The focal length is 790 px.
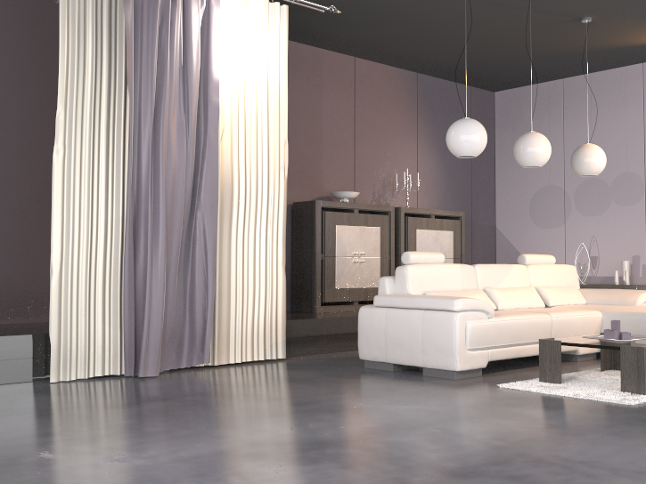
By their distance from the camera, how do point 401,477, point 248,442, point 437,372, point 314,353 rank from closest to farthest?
point 401,477 < point 248,442 < point 437,372 < point 314,353

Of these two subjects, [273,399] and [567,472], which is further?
[273,399]

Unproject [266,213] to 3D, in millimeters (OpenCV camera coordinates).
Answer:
(-435, -226, 6144)

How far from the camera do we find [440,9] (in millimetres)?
6855

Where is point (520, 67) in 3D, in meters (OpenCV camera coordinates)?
(2.23, -1.98, 8.81)

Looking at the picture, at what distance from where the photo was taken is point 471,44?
791cm

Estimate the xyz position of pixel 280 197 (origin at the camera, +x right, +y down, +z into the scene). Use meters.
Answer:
(-0.34, -0.36, 6.28)

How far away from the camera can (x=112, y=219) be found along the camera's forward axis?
17.5 feet

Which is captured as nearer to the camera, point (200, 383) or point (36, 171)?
point (200, 383)

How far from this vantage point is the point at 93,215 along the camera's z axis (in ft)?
17.2

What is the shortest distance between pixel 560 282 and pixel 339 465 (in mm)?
4688

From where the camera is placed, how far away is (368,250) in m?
7.93

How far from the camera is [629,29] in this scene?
738 centimetres

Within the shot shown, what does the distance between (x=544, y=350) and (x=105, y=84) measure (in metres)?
3.35

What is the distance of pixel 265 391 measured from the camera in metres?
4.70

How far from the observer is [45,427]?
364 cm

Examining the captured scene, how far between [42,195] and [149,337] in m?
1.70

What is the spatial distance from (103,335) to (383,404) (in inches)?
81.1

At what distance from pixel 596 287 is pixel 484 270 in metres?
2.68

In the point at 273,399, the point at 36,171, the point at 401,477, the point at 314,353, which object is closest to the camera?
the point at 401,477

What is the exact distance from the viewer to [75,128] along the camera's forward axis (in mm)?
5147

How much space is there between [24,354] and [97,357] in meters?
0.45

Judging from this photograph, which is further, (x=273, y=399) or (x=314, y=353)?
(x=314, y=353)
